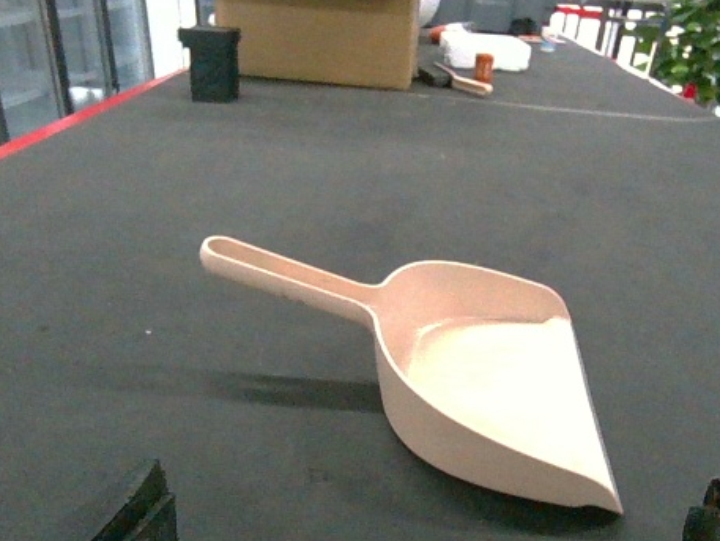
Input: The handle seen at (240,262), length end to end, in centimeters? Answer in a sentence.
Output: At full length, the handle seen at (240,262) measures close to 12.5 cm.
